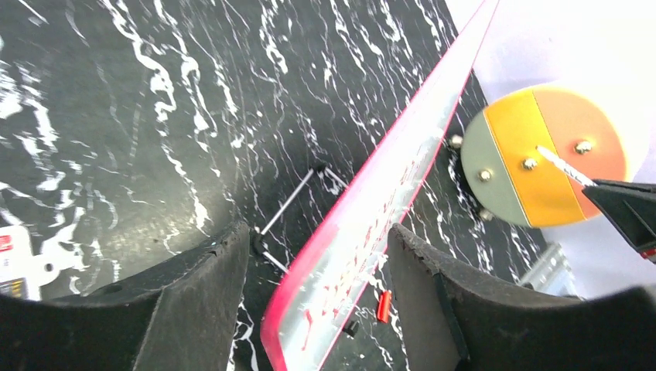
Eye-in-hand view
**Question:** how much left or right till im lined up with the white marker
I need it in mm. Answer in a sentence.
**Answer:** Taken left-right from the claw, the white marker is located 310 mm to the right.

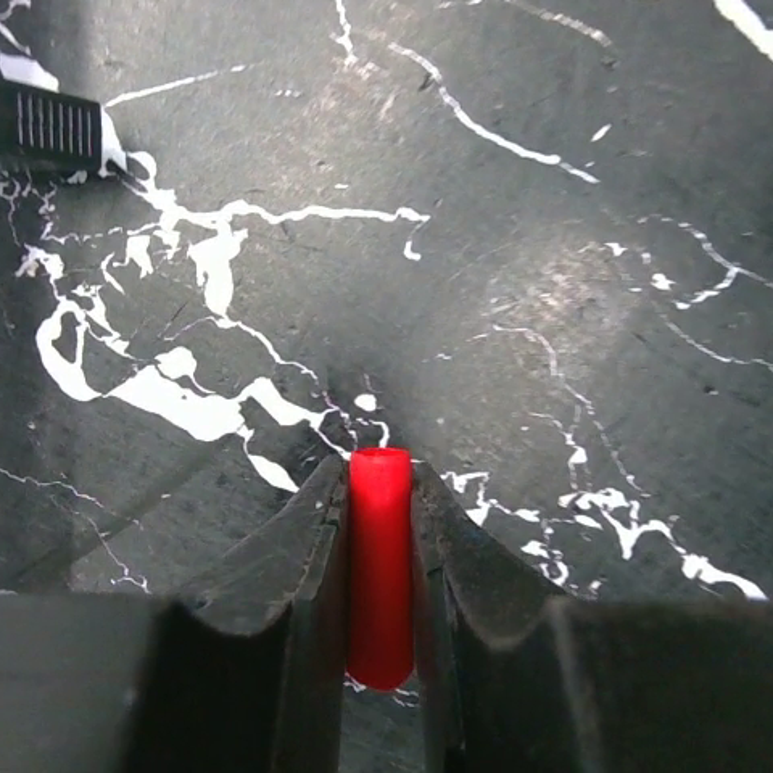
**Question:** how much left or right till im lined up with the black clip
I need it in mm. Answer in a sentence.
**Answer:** Taken left-right from the claw, the black clip is located 64 mm to the left.

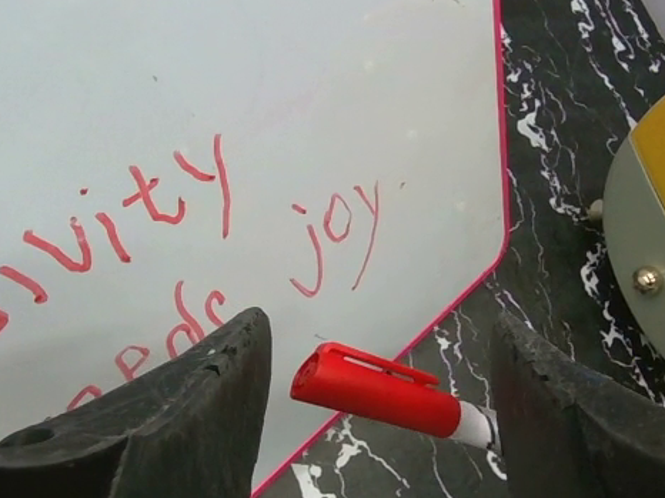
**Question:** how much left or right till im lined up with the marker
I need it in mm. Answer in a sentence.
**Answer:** Taken left-right from the claw, the marker is located 5 mm to the left.

